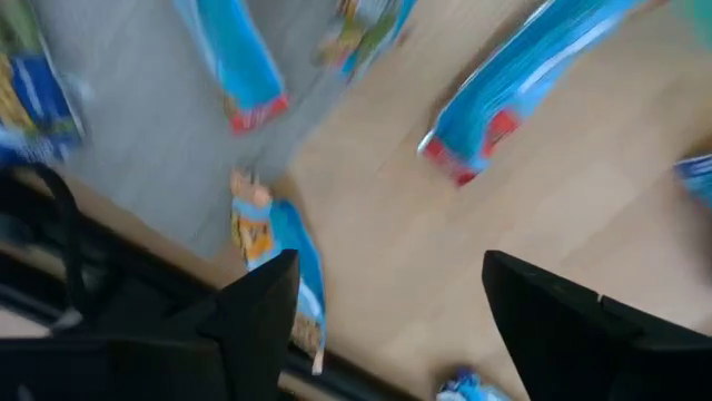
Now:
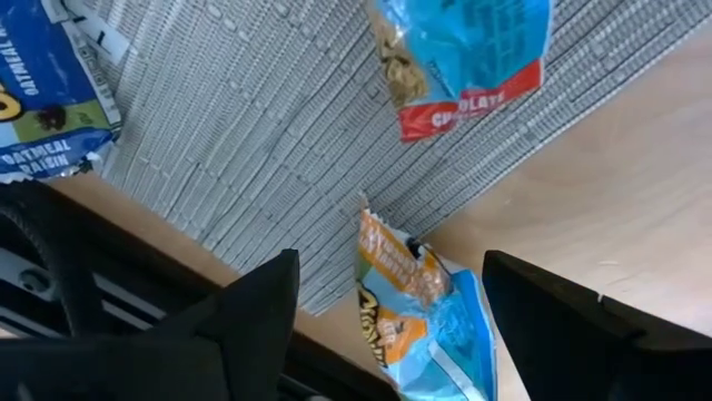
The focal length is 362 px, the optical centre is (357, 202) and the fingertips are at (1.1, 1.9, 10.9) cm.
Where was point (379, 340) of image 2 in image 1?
[243, 245]
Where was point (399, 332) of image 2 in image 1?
[253, 237]
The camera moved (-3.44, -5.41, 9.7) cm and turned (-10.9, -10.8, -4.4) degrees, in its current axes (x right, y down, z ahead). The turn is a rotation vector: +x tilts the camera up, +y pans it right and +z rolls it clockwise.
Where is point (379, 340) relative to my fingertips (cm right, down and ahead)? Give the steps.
Same point in image 1: (243, 245)
Lens distortion: small
Corrected for the turn = (243, 245) rotated by (10.9, 10.8, 4.4) degrees = (315, 169)
Shift in y = 169 - 340 = -171 px
Pixels from centre = 169 - 202 = -33 px
Depth = (focal length * move down - pixels from centre * move ahead) / shift = (362 * (-5.41) - (-33) * 9.7) / (-171) = (-1958.42 - (-320.1)) / (-171) = -1638.32 / (-171) = 9.6 cm
Right of the camera = (x - centre x) * depth / focal length = (379 - 357) * 9.6 / 362 = 0.6 cm
Down from the camera = (y - centre y) * depth / focal length = (340 - 202) * 9.6 / 362 = 3.7 cm
From the fingertips = (right, down, depth) - fingertips = (0.6, 3.7, 9.6) - (1.1, 1.9, 10.9) = (-0.5, 1.8, -1.3) cm
Between the fingers? maybe
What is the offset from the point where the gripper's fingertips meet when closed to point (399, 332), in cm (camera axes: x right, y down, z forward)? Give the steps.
Same point in image 1: (253, 237)
Lens distortion: small
Corrected for the turn = (253, 237) rotated by (10.9, 10.8, 4.4) degrees = (324, 163)
Shift in y = 163 - 332 = -169 px
Pixels from centre = 163 - 202 = -39 px
Depth = (focal length * move down - pixels from centre * move ahead) / shift = (362 * (-5.41) - (-39) * 9.7) / (-169) = (-1958.42 - (-378.3)) / (-169) = -1580.12 / (-169) = 9.3 cm
Right of the camera = (x - centre x) * depth / focal length = (399 - 357) * 9.3 / 362 = 1.1 cm
Down from the camera = (y - centre y) * depth / focal length = (332 - 202) * 9.3 / 362 = 3.3 cm
From the fingertips = (right, down, depth) - fingertips = (1.1, 3.3, 9.3) - (1.1, 1.9, 10.9) = (0.0, 1.4, -1.6) cm
Between the fingers? yes
